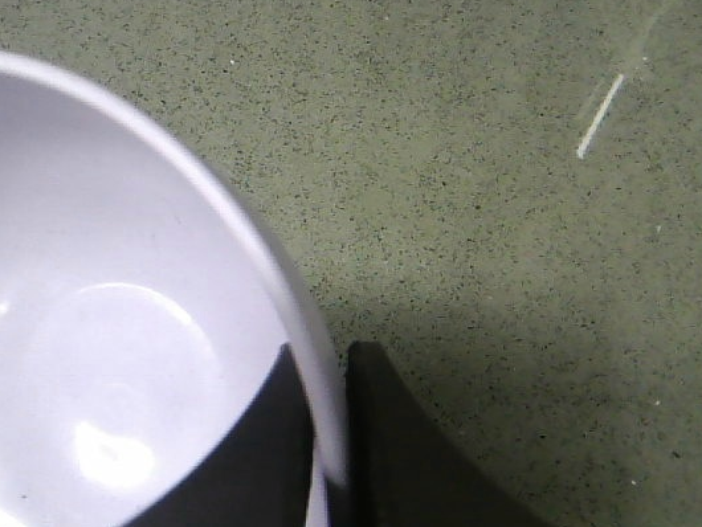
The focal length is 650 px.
Which one is deeper in the image, point (239, 389) or point (182, 170)? point (239, 389)
At what distance from the camera does the bowl at (84, 367) appear? 0.148 meters
Estimate the distance from the camera to point (5, 76). 0.101 meters
How long would a straight line from point (239, 389) to the bowl at (84, 367) be? 0.038 meters
Find the depth of point (96, 126). 0.115 meters
